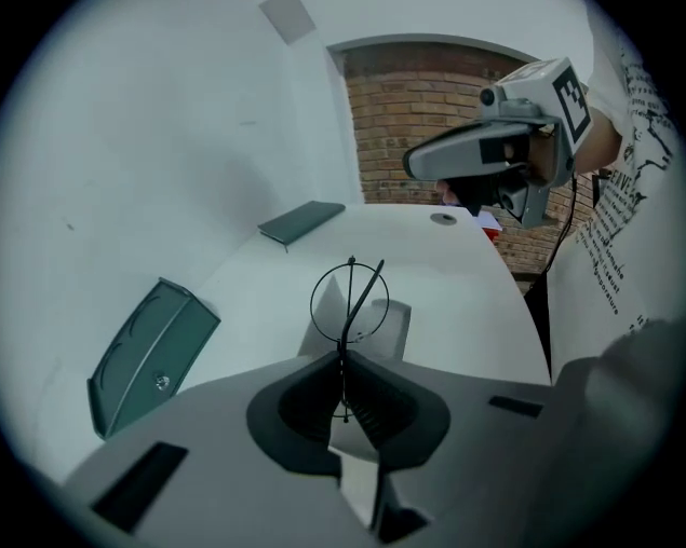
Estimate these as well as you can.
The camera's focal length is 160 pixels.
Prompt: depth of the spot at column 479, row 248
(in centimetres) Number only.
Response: 25.0

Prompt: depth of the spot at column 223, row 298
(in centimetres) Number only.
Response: 26.8

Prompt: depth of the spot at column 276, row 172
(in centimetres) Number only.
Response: 48.5

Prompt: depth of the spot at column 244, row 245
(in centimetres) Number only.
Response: 40.2

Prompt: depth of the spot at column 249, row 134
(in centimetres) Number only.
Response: 33.9

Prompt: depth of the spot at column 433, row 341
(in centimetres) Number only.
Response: 15.7

